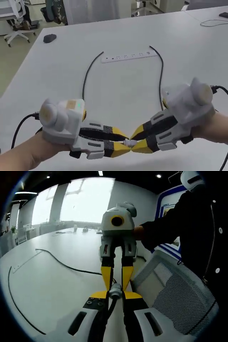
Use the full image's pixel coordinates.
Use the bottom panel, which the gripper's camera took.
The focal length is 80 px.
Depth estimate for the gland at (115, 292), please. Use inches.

4.5

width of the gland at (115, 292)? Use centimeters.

2.0

